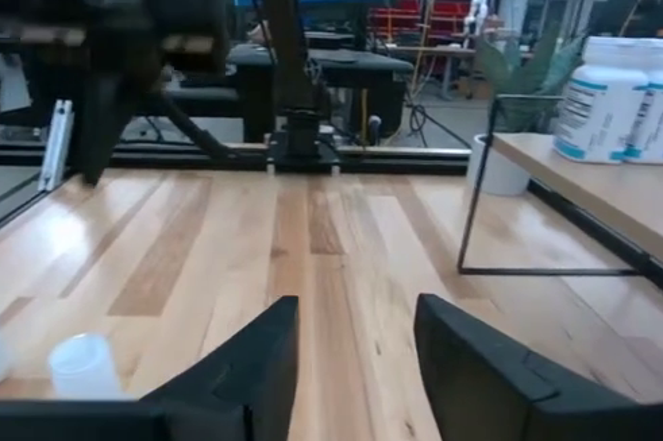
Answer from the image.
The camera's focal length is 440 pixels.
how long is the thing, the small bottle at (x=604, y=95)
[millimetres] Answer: 85 millimetres or so.
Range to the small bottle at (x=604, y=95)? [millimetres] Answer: It's 298 millimetres away.
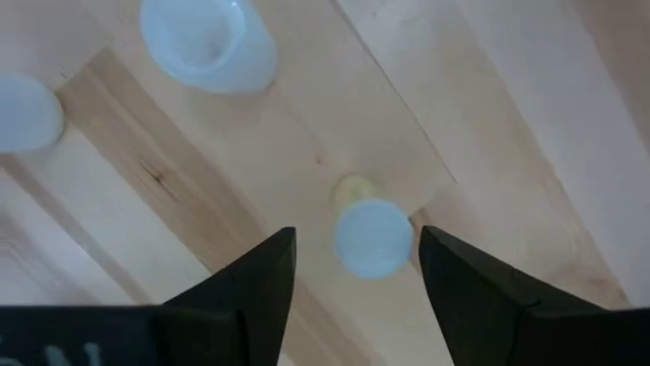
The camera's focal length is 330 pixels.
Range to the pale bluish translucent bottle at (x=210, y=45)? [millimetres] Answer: It's 99 millimetres away.
